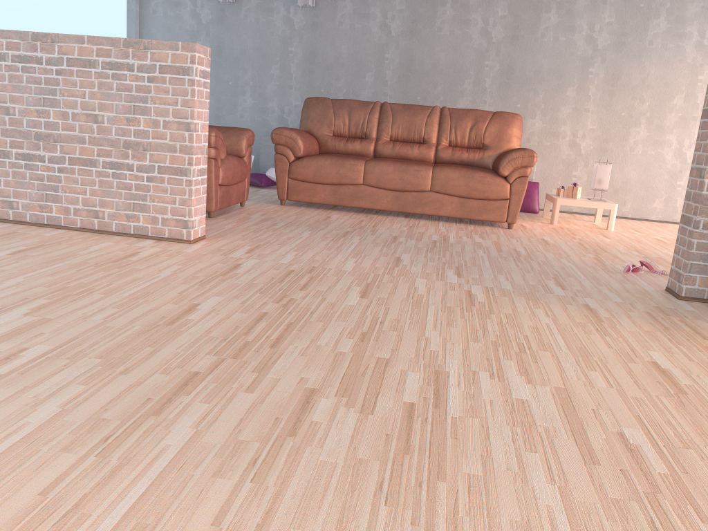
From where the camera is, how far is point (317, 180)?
513 centimetres

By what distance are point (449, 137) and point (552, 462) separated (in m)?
4.52

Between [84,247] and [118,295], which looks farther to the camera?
[84,247]

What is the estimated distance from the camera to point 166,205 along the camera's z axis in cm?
337

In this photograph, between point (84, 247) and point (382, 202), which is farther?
point (382, 202)

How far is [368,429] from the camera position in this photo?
1.46 metres

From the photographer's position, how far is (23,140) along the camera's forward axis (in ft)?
11.2

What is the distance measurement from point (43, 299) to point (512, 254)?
107 inches

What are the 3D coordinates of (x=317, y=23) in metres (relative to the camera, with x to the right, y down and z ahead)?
(-0.40, -2.59, 6.57)

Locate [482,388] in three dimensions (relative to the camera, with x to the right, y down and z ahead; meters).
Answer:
(0.37, 0.35, 1.77)

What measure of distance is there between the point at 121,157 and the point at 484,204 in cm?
285

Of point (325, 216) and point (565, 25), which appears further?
point (565, 25)

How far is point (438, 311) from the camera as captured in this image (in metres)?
2.50

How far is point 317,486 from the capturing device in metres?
1.22

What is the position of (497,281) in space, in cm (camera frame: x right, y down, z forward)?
(73, 8, 313)

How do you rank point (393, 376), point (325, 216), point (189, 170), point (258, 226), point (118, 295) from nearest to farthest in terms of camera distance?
point (393, 376), point (118, 295), point (189, 170), point (258, 226), point (325, 216)

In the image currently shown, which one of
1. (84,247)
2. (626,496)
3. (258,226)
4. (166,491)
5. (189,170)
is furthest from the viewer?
(258,226)

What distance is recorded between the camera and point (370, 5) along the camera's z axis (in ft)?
21.2

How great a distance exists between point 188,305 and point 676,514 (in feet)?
5.54

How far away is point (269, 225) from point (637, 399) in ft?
9.49

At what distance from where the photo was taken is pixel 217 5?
21.9ft

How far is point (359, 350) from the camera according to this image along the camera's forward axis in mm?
1979

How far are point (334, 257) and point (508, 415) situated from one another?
6.14 feet
